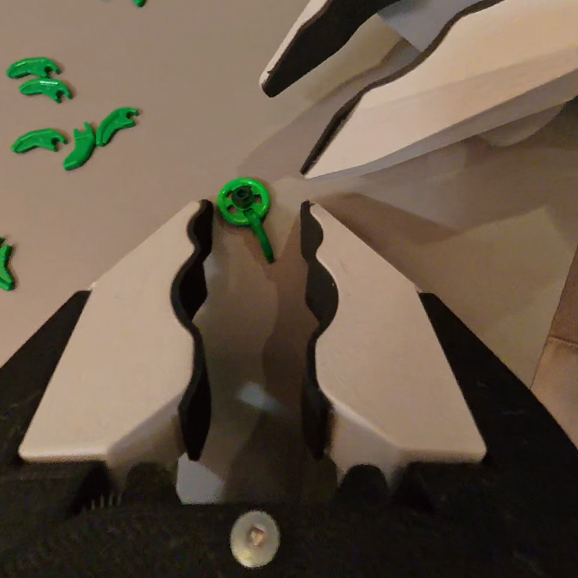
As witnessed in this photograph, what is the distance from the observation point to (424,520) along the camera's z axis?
0.185 ft

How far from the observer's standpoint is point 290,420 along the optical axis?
0.475 ft

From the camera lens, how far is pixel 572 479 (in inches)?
2.61

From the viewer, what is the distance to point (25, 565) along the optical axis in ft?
0.16

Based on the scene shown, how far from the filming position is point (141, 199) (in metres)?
0.15

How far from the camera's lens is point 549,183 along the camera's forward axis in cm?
16.4

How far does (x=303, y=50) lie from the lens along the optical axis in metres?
0.12

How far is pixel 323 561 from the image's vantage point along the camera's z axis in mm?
52
